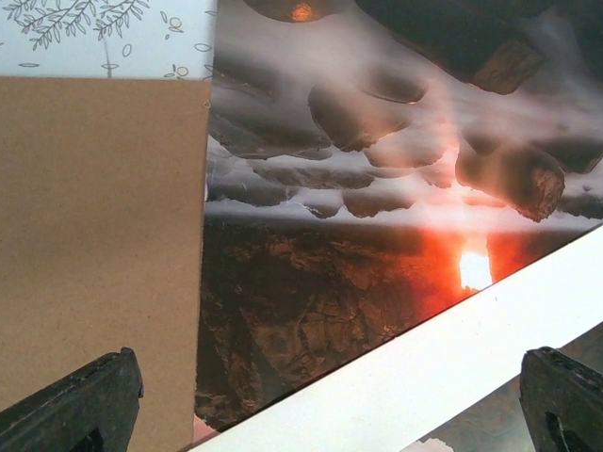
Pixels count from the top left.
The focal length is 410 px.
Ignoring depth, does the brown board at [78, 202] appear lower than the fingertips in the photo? No.
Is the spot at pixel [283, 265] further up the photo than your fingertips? Yes.
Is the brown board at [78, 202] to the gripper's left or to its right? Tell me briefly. Left, judging by the image.
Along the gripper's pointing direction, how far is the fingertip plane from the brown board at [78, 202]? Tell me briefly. Looks like 10.3cm.
